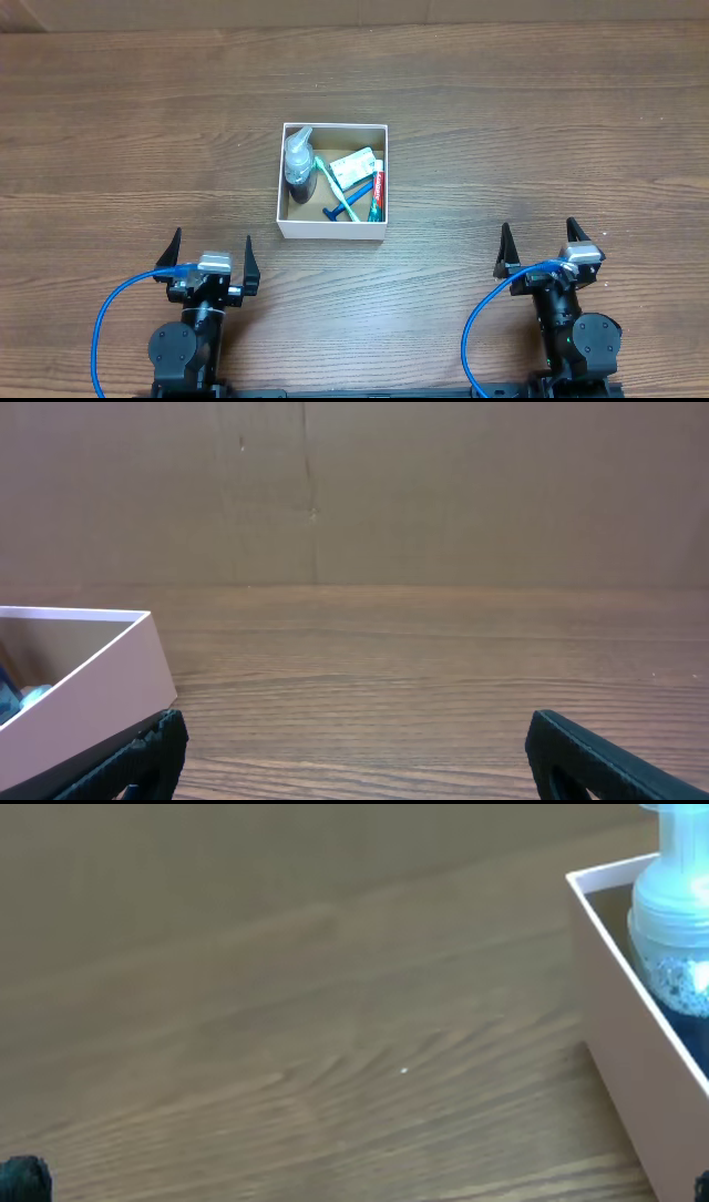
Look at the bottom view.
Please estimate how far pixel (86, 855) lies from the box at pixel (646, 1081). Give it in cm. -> 52.4 cm
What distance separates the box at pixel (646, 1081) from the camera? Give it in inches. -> 9.4 in
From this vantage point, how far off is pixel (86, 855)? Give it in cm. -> 59.0 cm
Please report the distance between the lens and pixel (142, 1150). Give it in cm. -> 38.9 cm
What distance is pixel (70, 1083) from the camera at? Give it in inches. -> 18.6 in
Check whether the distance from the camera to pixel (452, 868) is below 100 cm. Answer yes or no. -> Yes
